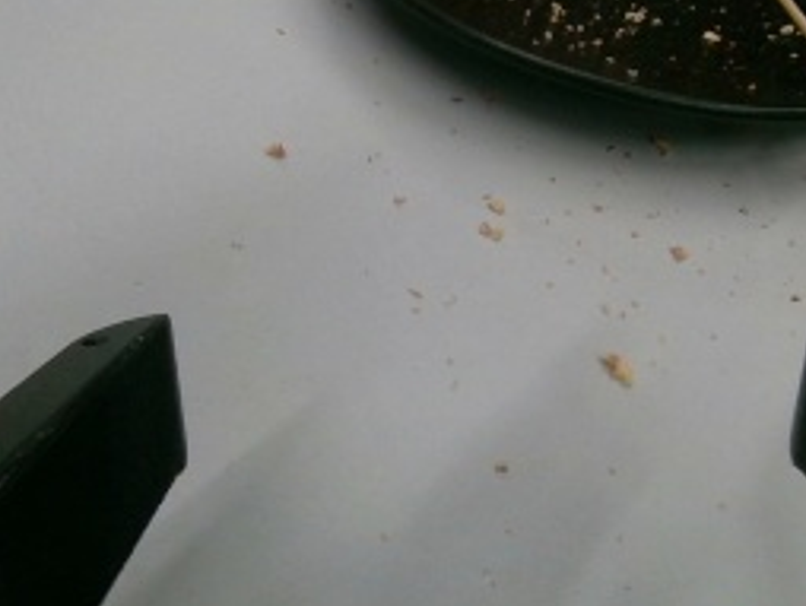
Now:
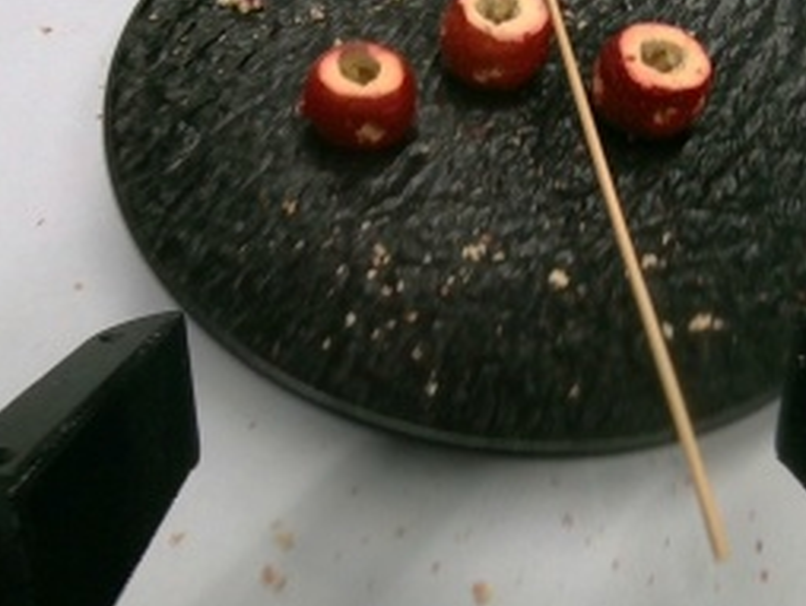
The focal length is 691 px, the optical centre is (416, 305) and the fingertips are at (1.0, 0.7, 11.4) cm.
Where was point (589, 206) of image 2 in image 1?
out of view
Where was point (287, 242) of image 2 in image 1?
out of view
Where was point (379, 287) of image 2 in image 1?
[563, 25]
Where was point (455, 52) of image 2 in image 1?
out of view
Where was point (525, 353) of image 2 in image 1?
[697, 72]
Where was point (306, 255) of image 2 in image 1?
[496, 1]
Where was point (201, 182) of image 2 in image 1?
out of view
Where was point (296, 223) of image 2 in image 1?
out of view
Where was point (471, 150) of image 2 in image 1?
out of view
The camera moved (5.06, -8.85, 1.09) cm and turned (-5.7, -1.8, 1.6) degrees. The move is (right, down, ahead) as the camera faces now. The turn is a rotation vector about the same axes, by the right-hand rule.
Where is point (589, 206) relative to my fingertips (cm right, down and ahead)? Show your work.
Same point in image 1: out of view, so can't triangulate
Depth by eye ≈ 18.2 cm
Right of the camera = (x - centre x) * depth / focal length = (589 - 416) * 18.2 / 691 = 4.6 cm
Down from the camera = (y - centre y) * depth / focal length = (206 - 305) * 18.2 / 691 = -2.6 cm
From the fingertips = (right, down, depth) - fingertips = (4.6, -2.6, 18.2) - (1.0, 0.7, 11.4) = (3.6, -3.3, 6.8) cm
Is that point where the fingertips would close? no
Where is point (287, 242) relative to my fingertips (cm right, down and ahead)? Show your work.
Same point in image 1: out of view, so can't triangulate
Depth by eye ≈ 16.4 cm
Right of the camera = (x - centre x) * depth / focal length = (287 - 416) * 16.4 / 691 = -3.1 cm
Down from the camera = (y - centre y) * depth / focal length = (242 - 305) * 16.4 / 691 = -1.5 cm
From the fingertips = (right, down, depth) - fingertips = (-3.1, -1.5, 16.4) - (1.0, 0.7, 11.4) = (-4.1, -2.2, 5.0) cm
Is that point where the fingertips would close? no
